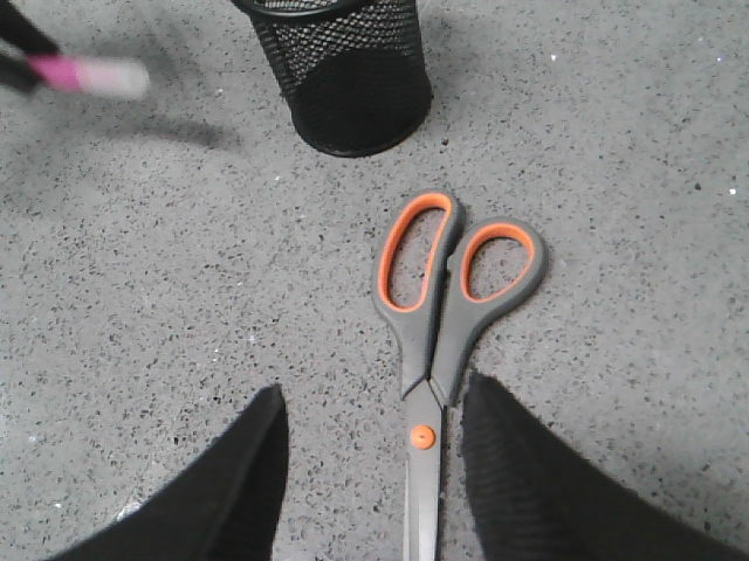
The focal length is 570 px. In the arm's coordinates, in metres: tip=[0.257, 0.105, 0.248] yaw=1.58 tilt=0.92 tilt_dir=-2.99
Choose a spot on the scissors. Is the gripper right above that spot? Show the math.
Scissors: pixel (438, 330)
Spot straight below the gripper: (447, 517)
Gap right in the picture ≈ 0.004 m
Gap up in the picture ≈ 0.076 m
Picture right, in the arm's axes = (cos(yaw), sin(yaw)) = (cos(1.58), sin(1.58)) = (-0.009, 1.000)
Picture up, in the arm's axes = (-sin(yaw), cos(yaw)) = (-1.000, -0.009)
Move = gap right * picture right + gap up * picture up = 0.004 * (-0.009, 1.000) + 0.076 * (-1.000, -0.009) = (-0.076, 0.003) m
Target = tip + move = (0.257, 0.105) + (-0.076, 0.003) = (0.181, 0.108) m
Distance to move = sqrt((-0.076)^2 + 0.003^2) = 0.076 m
Lined up (within 0.02 m)? 0.076 >= 0.02, so no
